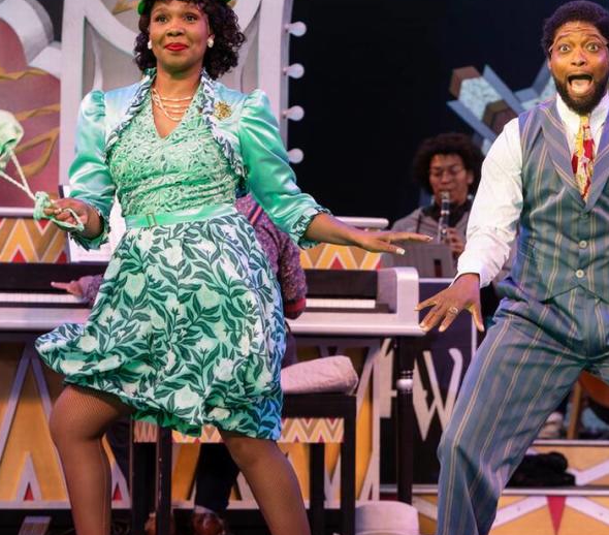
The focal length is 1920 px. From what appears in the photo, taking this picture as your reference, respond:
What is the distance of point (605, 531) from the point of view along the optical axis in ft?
26.2

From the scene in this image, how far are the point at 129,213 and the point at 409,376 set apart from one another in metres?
1.97

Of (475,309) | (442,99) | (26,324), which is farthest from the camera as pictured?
(442,99)

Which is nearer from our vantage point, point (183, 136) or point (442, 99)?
point (183, 136)

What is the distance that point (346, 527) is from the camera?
22.6 feet

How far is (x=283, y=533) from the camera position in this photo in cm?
541

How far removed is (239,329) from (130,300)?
32 cm

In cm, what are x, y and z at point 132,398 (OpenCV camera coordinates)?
(-48, 37, 542)

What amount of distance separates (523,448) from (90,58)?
3223 millimetres

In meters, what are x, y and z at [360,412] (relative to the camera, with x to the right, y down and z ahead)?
(0.22, 0.57, 7.50)

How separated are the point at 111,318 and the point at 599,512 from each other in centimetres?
320

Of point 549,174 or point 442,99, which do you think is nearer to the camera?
point 549,174

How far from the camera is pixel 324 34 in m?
11.7

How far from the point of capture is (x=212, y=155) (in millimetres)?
5527

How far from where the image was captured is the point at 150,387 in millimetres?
5423

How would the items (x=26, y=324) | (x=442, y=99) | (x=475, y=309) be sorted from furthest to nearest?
(x=442, y=99) > (x=26, y=324) > (x=475, y=309)

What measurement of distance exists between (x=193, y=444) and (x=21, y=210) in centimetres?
109

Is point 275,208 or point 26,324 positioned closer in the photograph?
point 275,208

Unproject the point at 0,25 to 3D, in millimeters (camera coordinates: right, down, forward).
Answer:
(-1245, -992, 7943)

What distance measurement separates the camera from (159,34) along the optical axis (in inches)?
220

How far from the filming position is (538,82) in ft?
37.4

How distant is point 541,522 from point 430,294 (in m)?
1.06

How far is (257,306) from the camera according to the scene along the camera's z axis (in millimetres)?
5458
